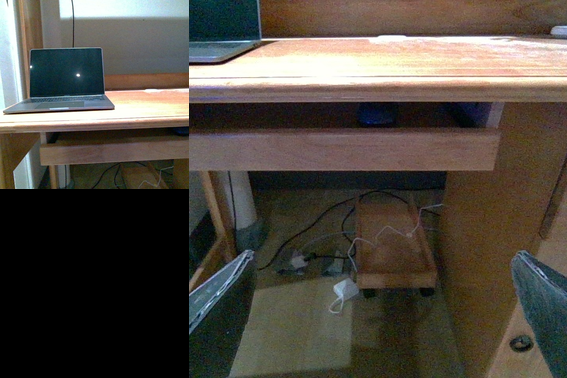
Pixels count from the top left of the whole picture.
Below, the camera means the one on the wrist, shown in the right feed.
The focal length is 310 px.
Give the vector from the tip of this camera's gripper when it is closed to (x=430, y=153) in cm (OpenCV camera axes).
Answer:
(5.9, -6.4, 26.7)

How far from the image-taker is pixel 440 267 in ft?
3.489

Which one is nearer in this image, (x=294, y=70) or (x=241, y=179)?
(x=294, y=70)

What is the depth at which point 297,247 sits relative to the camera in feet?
3.895

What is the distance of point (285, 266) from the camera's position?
1.102 m

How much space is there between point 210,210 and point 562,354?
1.139 metres

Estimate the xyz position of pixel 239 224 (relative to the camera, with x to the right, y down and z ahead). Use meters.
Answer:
(-0.518, 0.131, 1.133)

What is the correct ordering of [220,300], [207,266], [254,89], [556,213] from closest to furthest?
[220,300], [254,89], [556,213], [207,266]

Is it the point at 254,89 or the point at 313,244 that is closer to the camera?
the point at 254,89

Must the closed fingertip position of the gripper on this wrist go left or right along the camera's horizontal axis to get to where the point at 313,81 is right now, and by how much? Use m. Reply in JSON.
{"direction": "left", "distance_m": 0.069}

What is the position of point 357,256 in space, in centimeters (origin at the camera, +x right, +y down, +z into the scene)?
(-6.6, 22.0, 101.9)

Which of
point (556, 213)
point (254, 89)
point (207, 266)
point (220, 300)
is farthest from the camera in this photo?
point (207, 266)

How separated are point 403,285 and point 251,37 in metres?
0.782

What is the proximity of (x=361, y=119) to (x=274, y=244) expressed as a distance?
3.142 ft

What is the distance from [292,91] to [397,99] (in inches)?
4.33

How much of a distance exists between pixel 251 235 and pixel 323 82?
97.7cm

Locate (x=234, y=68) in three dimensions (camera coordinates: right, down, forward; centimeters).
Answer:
(-17.3, -14.6, 36.9)

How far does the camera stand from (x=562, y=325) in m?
0.083

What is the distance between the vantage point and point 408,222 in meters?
1.188

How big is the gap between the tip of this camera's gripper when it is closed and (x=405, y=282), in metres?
0.925

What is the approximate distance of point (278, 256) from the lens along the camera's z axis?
3.750 feet

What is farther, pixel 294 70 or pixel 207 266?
pixel 207 266

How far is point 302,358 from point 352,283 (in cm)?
27.4

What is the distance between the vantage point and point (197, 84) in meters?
0.313

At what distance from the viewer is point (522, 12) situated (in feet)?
2.518

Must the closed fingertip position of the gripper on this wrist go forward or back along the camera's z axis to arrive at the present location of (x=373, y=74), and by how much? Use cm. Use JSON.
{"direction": "forward", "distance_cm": 24.0}

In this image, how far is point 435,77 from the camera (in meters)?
0.333
